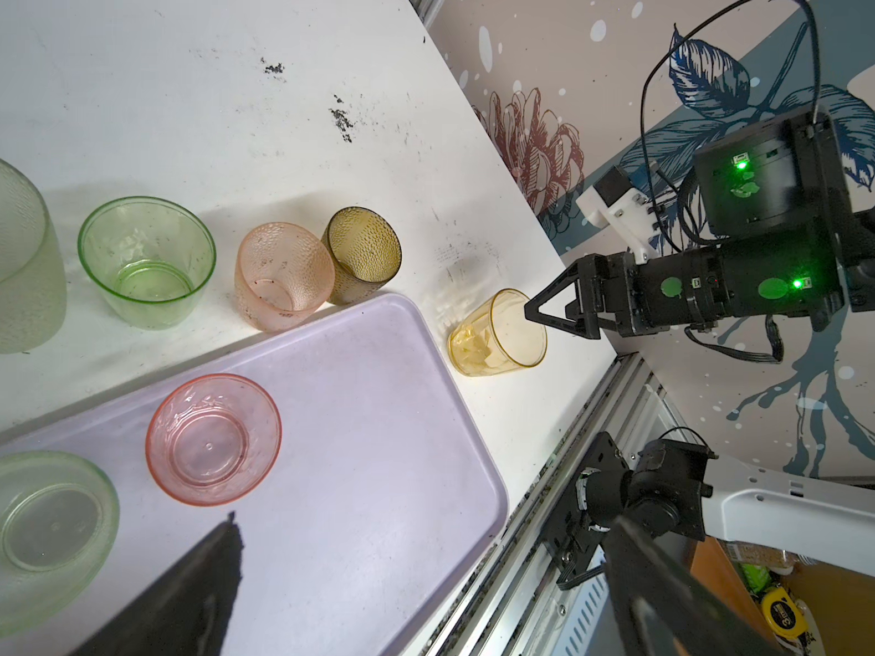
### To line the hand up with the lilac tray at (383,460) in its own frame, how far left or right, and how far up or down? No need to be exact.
left: 4 centimetres / down: 19 centimetres

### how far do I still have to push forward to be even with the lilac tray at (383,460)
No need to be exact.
approx. 21 centimetres

